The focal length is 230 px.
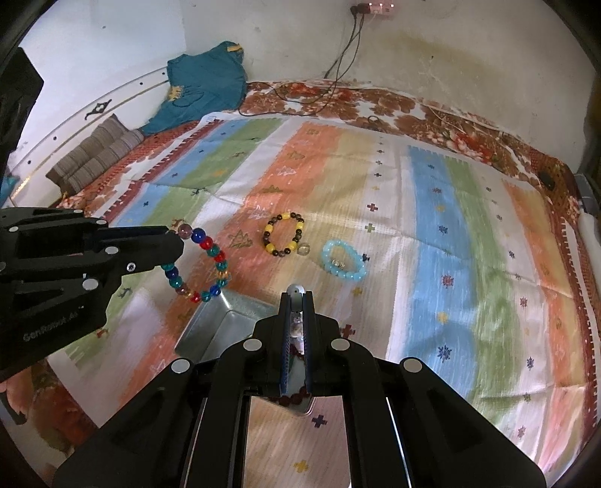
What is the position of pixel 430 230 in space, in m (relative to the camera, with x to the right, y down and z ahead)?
(0.232, -0.027, 0.365)

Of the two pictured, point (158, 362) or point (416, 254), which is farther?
point (416, 254)

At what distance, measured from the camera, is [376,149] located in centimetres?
54.2

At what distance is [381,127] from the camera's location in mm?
642

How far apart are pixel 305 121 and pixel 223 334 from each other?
2.092 ft

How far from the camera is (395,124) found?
0.65m

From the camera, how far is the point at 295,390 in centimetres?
21.7

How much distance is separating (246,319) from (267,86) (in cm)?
97.9

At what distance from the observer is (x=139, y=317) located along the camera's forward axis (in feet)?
0.85

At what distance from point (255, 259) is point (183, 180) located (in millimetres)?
296

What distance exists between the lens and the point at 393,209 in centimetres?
39.4

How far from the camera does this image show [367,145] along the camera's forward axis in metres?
0.56

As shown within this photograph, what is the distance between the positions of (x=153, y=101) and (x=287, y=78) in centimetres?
65.5

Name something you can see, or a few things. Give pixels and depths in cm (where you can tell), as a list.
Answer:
- dark red bracelet (297, 398)
- multicolour bead bracelet (199, 263)
- metal tray (225, 315): 26.8 cm

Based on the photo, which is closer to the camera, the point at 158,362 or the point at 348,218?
the point at 158,362

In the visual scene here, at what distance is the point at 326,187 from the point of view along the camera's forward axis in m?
0.44

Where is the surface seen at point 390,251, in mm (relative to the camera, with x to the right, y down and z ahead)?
(138, 9, 333)

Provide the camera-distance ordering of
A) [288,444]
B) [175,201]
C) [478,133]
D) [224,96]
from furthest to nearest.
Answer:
1. [224,96]
2. [478,133]
3. [175,201]
4. [288,444]
